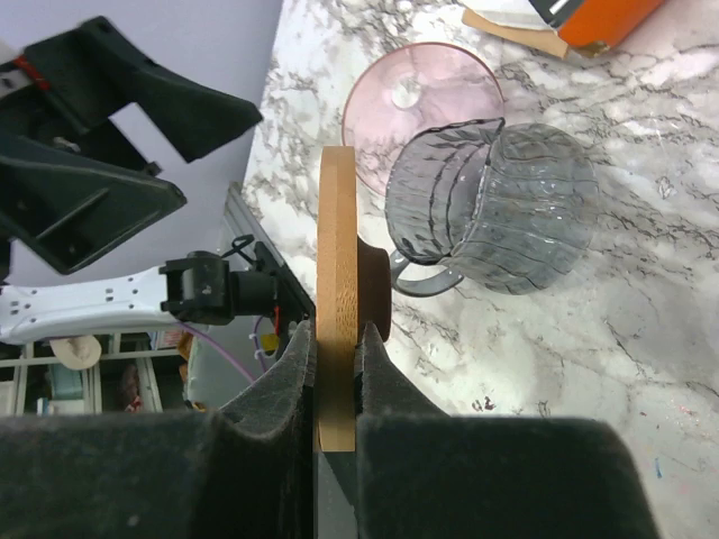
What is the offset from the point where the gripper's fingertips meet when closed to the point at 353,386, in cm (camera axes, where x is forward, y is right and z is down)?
(-6.0, 0.4, 0.4)

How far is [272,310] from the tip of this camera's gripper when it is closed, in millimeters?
480

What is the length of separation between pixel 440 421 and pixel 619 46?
0.971 ft

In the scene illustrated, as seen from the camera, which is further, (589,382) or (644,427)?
(589,382)

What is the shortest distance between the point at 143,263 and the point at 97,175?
68.9 cm

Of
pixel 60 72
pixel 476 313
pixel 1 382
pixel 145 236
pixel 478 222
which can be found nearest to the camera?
pixel 478 222

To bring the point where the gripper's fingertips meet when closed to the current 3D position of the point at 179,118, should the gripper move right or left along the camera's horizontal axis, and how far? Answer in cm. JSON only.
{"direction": "left", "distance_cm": 11.4}

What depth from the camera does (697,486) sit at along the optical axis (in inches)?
8.57

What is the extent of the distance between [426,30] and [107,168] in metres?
0.30

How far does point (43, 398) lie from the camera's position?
235.0cm

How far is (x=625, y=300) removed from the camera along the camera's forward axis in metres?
0.25

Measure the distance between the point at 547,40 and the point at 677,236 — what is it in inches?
5.20

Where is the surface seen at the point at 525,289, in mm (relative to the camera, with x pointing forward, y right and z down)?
(273, 101, 10)

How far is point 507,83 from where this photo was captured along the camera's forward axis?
0.32 metres

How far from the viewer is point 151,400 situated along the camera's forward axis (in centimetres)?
252.2

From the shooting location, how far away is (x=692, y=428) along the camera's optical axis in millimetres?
219

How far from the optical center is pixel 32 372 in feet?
7.92

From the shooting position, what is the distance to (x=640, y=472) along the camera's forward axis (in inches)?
9.39

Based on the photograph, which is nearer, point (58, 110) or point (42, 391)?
point (58, 110)

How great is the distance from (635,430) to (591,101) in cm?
19.3

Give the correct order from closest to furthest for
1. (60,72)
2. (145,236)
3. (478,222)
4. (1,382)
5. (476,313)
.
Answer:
(478,222) → (60,72) → (476,313) → (145,236) → (1,382)

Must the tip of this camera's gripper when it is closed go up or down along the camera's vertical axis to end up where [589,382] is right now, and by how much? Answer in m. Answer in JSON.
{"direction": "down", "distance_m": 0.047}

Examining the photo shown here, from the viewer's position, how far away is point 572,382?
0.893 ft

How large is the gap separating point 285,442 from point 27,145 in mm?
225

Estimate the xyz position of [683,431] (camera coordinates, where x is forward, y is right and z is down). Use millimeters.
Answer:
(223, 164, 81)

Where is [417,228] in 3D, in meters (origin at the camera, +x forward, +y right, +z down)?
(0.250, 0.031, -0.025)

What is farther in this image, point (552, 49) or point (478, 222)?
point (552, 49)
